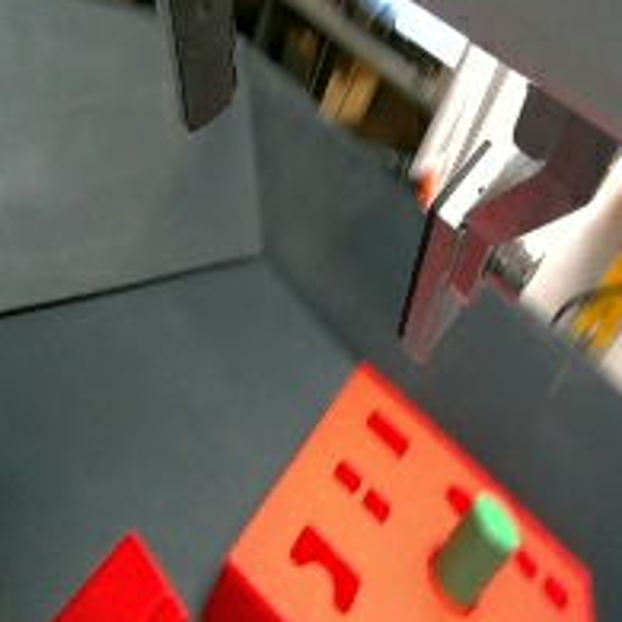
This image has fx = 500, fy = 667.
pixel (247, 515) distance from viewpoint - 36.5 centimeters
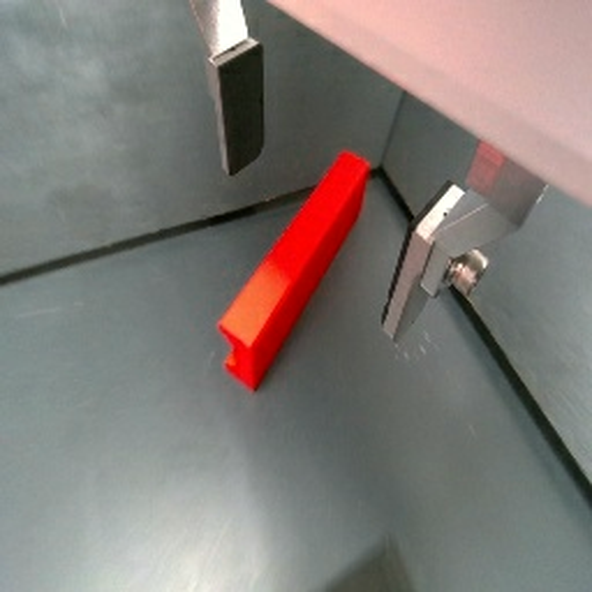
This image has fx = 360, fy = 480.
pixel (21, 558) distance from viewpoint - 17.6 centimeters
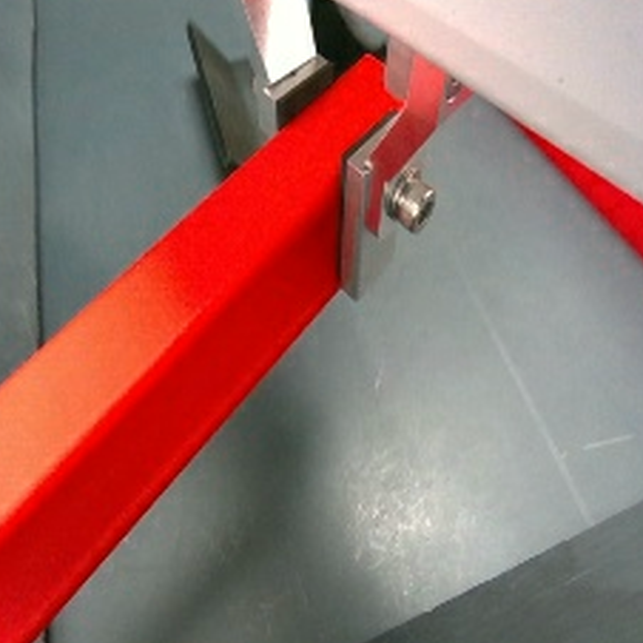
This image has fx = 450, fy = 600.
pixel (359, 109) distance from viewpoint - 14.5 centimeters
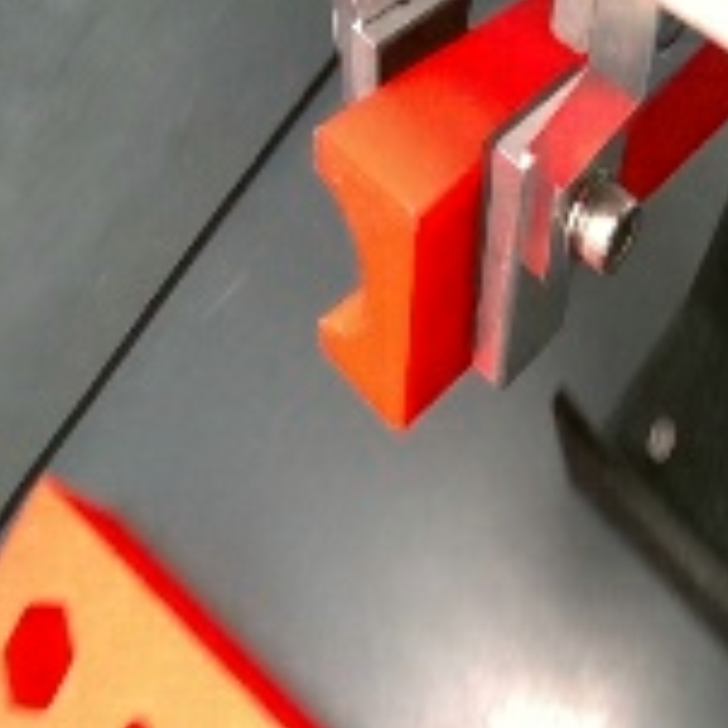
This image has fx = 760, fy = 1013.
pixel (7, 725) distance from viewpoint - 30.8 centimeters
